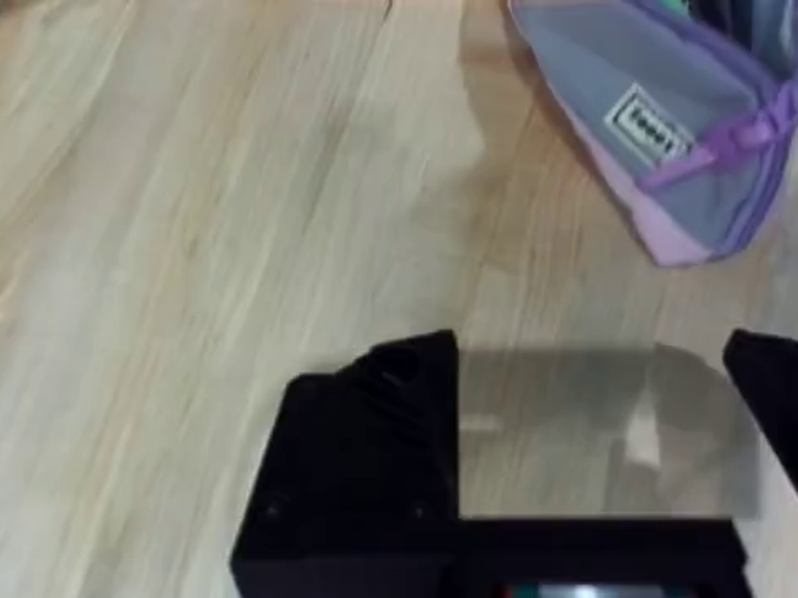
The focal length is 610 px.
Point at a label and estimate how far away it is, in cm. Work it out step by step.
Location: (642, 123)
Endpoints: (618, 102), (676, 157)
Apparent size = sqrt((676 - 618)^2 + (157 - 102)^2) = 80 px
Physical size ≈ 3.4 cm
Distance = focal length * physical size / apparent size = 610 * 3.4 / 80 = 25.9 cm
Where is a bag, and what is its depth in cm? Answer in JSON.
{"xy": [679, 75], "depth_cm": 23.5}
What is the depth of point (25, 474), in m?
0.30
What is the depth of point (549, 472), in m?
0.29
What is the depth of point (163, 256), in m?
0.31
